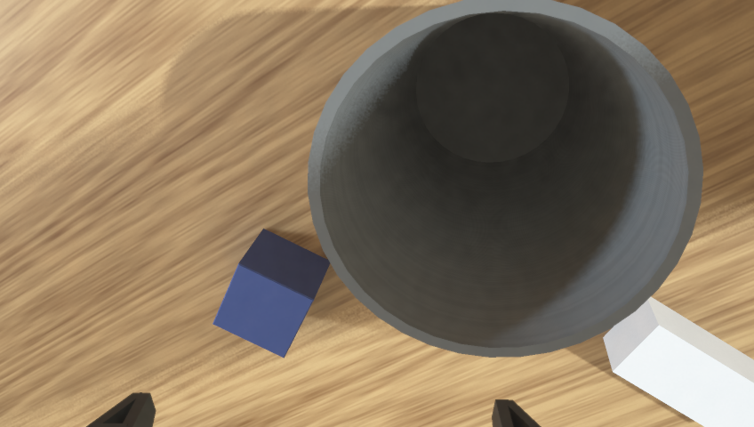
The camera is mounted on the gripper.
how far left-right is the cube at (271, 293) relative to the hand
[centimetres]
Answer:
3.3 cm to the left
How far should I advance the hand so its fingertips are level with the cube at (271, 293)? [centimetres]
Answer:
10.7 cm
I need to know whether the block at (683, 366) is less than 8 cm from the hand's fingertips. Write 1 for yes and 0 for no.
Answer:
0
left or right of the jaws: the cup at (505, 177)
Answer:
right
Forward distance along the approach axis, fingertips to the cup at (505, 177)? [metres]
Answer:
0.122 m
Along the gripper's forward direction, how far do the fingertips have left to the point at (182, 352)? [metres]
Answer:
0.132 m
